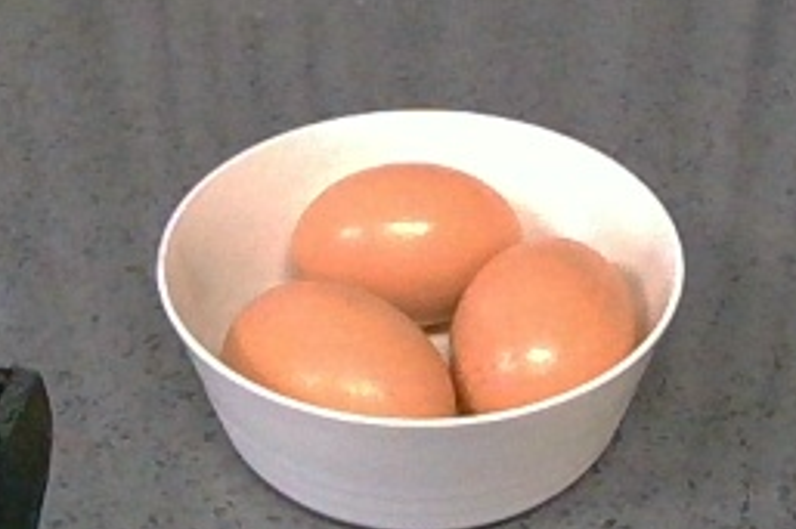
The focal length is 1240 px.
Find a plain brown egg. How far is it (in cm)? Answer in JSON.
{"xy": [336, 348], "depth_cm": 25.8}
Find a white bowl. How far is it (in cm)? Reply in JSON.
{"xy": [360, 471], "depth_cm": 24.8}
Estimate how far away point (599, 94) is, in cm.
44.4
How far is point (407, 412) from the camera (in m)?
0.251
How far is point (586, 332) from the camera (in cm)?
26.1
